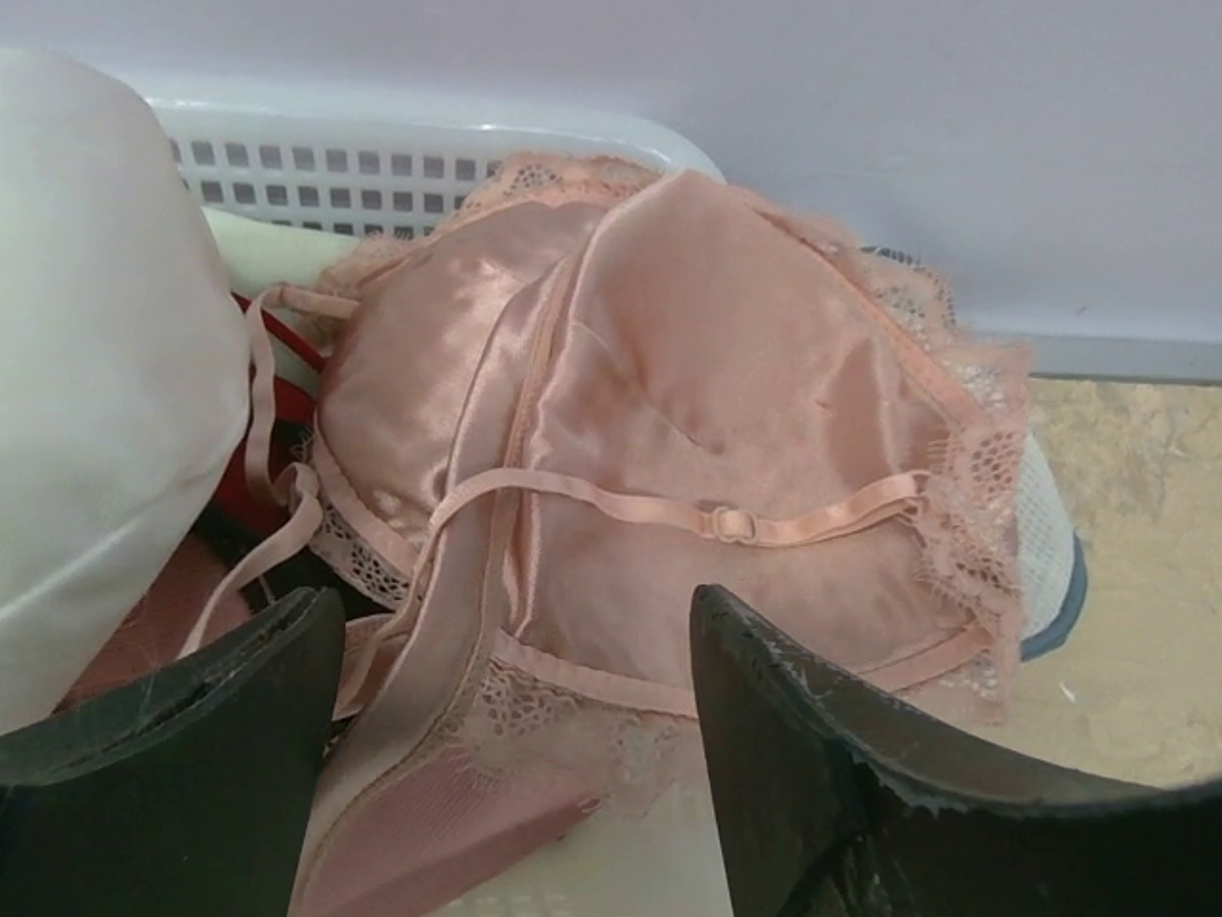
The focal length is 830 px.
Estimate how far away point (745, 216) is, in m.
0.201
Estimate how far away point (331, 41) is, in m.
0.243
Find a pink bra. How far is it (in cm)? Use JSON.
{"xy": [665, 400], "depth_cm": 19.5}
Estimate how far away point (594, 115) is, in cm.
26.7
